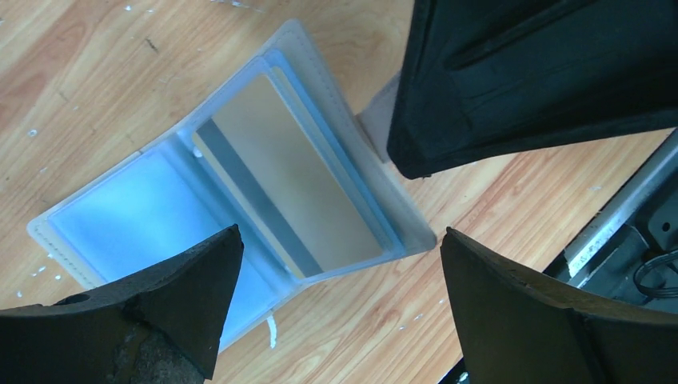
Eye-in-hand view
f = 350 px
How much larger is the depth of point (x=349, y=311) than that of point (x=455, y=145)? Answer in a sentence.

I'd say 4.3 in.

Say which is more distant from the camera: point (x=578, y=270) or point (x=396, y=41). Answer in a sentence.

It's point (x=578, y=270).

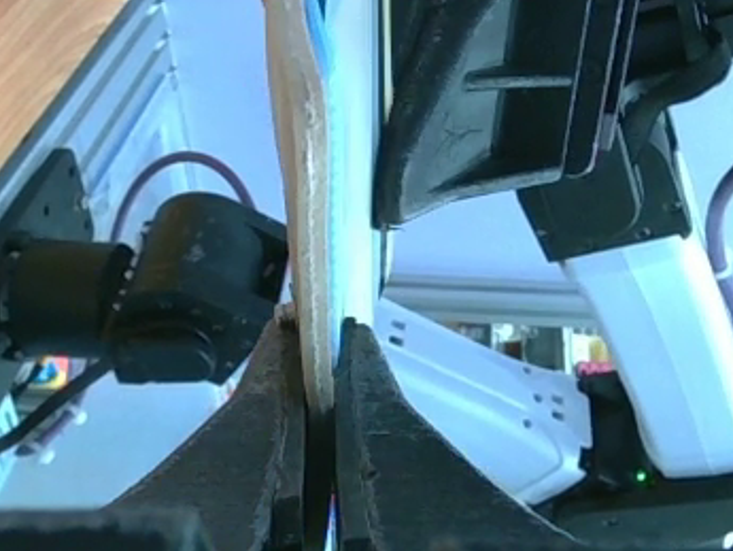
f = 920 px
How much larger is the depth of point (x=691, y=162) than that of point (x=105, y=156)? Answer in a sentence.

I'd say 4.8 in.

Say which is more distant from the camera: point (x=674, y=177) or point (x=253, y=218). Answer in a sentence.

It's point (x=253, y=218).

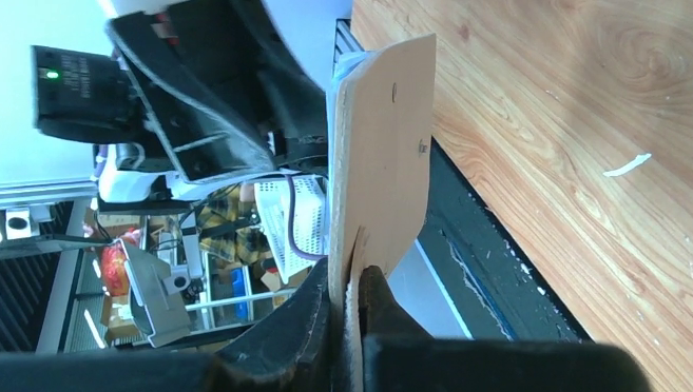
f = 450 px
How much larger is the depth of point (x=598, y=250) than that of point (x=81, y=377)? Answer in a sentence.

I'd say 9.6 in.

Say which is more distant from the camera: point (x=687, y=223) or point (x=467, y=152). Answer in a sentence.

It's point (x=467, y=152).

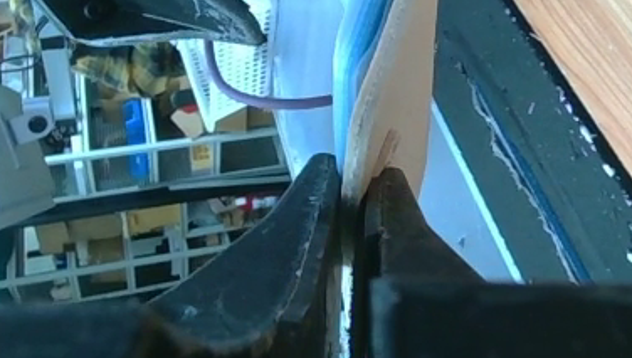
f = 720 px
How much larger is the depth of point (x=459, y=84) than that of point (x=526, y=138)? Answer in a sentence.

I'd say 2.6 in.

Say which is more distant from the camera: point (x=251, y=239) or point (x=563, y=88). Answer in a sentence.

It's point (x=563, y=88).

